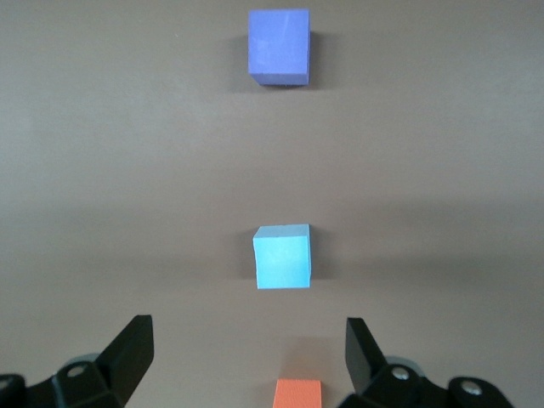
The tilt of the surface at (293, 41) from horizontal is 1°.
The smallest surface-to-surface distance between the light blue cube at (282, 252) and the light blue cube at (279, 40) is 16.1 centimetres.
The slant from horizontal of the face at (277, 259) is 3°.
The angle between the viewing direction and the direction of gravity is 12°.
